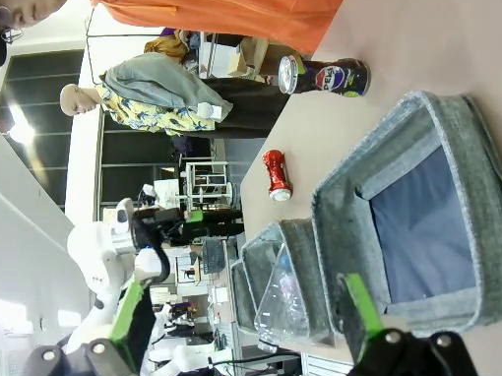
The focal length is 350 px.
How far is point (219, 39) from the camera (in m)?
2.84
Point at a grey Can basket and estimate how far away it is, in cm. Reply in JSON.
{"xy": [497, 267], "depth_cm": 22.8}
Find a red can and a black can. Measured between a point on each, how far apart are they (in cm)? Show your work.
Red can: at (281, 191), depth ≈ 83.5 cm
Black can: at (344, 77), depth ≈ 49.4 cm
Offset in the image plane ≈ 18.4 cm
Depth offset = 83.5 - 49.4 = 34.1 cm
Straight-line distance = √(offset in the image plane² + depth offset²) = √(18.4² + 34.1²) = 38.7 cm
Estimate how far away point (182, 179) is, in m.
5.79
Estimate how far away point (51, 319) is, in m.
3.51
